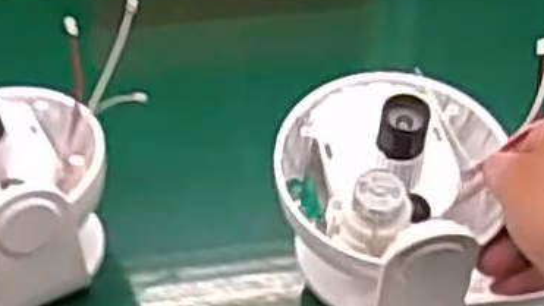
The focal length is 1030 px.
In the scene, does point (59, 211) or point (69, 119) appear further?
point (69, 119)

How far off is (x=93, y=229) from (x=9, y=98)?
8.7 cm

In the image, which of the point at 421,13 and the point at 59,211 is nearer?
the point at 59,211

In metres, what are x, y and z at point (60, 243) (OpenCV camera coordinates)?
(-0.108, 0.046, 0.527)

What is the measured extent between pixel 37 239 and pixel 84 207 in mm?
31

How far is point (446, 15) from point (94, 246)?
1.519 ft

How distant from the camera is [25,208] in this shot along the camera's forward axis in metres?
0.50

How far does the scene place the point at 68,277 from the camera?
21.51 inches

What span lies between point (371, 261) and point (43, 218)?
16.5 centimetres

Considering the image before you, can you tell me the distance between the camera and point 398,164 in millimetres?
490

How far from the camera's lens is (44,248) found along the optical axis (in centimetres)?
52.1

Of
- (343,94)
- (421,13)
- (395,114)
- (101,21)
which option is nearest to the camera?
(395,114)

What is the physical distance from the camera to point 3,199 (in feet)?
1.65

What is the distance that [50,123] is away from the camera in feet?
1.91

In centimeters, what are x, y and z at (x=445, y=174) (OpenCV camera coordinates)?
(8.5, 1.1, 50.3)

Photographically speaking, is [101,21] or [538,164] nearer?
[538,164]

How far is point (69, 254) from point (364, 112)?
169 mm

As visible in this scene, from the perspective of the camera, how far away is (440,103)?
1.726ft

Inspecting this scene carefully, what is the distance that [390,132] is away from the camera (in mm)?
476

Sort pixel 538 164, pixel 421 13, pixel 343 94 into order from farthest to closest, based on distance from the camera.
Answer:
pixel 421 13 > pixel 343 94 > pixel 538 164

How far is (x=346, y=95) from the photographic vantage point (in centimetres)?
52.8

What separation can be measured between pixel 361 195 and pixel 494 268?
72 millimetres

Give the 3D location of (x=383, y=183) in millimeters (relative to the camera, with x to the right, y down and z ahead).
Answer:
(50, 14, 464)
